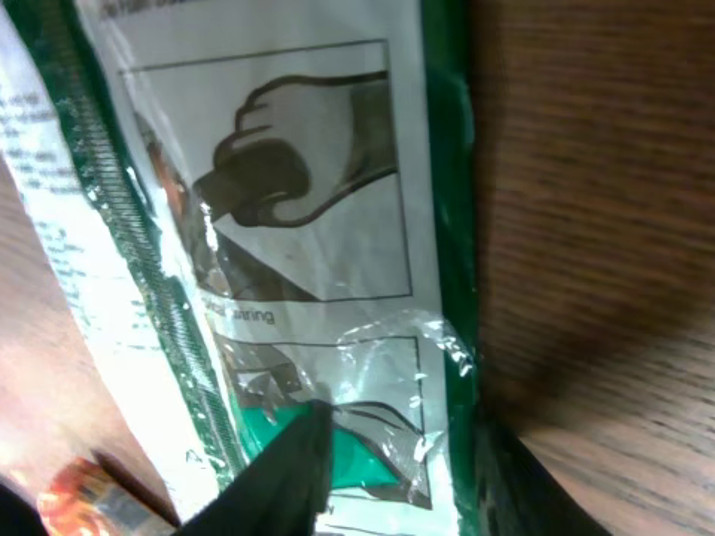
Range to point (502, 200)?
Its depth is about 7.1 cm.
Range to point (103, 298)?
Its depth is about 12.6 cm.
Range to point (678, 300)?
Its depth is about 6.3 cm.
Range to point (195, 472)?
Its depth is about 15.2 cm.
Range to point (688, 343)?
Its depth is about 6.5 cm.
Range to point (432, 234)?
Its depth is about 7.4 cm.
